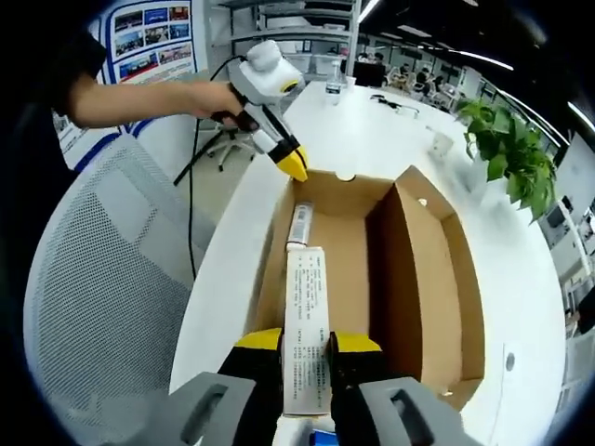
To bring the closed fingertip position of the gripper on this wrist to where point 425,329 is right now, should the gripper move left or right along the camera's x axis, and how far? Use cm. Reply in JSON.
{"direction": "right", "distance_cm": 10.3}

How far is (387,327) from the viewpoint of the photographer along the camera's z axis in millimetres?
210

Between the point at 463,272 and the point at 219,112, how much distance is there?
440 mm

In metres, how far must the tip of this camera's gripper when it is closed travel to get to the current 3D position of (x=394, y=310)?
0.12

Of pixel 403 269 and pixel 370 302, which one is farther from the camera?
pixel 370 302

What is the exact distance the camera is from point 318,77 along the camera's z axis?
59.14 inches

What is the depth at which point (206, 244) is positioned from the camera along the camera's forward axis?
30.9 cm

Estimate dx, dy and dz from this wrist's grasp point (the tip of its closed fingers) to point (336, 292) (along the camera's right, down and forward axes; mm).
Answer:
(29, 17, 131)

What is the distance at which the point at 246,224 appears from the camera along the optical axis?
322 millimetres

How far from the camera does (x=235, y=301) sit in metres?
0.25

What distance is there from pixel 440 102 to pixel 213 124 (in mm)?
5601

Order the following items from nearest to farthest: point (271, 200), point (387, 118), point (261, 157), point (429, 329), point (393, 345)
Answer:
point (429, 329), point (393, 345), point (271, 200), point (261, 157), point (387, 118)

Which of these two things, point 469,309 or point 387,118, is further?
point 387,118

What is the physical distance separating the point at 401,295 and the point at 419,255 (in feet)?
0.16

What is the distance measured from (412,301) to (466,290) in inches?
6.05

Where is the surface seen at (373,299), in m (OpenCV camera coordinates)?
(0.092, 0.084, 0.251)

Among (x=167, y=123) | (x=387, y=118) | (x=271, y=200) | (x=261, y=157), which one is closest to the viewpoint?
(x=271, y=200)

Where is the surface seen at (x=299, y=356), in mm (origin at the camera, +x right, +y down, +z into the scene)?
(-4, 63, 92)

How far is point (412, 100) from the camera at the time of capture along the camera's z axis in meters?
1.03

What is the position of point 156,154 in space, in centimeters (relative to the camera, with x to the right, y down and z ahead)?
(-128.4, -72.3, 120.8)

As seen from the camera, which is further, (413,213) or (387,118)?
(387,118)

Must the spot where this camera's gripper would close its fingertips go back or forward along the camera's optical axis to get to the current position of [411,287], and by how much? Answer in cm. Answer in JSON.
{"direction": "forward", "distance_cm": 5.6}

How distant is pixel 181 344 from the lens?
0.20 meters

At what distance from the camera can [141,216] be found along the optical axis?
190mm

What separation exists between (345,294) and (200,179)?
1.79 m

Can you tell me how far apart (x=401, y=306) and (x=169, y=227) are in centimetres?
32.1

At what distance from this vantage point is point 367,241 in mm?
306
